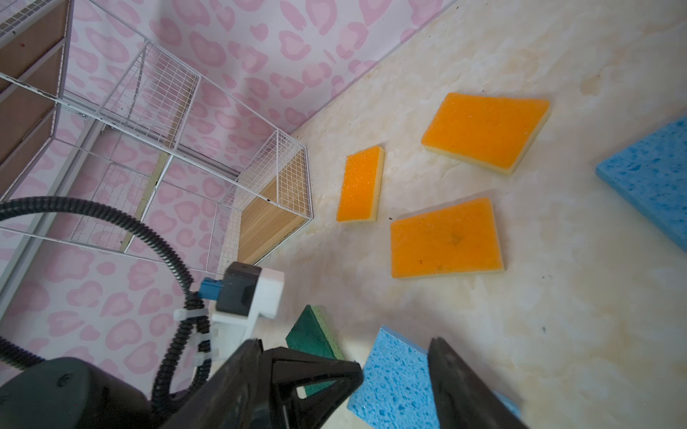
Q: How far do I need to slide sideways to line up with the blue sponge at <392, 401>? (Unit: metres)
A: right by 0.045
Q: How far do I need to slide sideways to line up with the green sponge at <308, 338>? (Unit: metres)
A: left by 0.046
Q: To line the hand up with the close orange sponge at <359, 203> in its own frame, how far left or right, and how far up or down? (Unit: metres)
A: right by 0.031; down by 0.064
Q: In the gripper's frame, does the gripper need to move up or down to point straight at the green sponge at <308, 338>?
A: down
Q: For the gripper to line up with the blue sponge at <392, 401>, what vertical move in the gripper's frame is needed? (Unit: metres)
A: down by 0.138
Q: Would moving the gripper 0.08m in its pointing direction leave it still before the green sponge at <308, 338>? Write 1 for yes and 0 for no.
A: 1
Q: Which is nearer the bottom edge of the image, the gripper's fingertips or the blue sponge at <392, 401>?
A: the blue sponge at <392, 401>
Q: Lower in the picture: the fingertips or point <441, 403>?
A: point <441, 403>
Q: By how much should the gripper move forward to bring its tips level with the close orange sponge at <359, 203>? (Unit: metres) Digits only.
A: 0.278
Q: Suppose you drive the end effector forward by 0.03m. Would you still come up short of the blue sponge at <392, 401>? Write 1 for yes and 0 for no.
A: 1
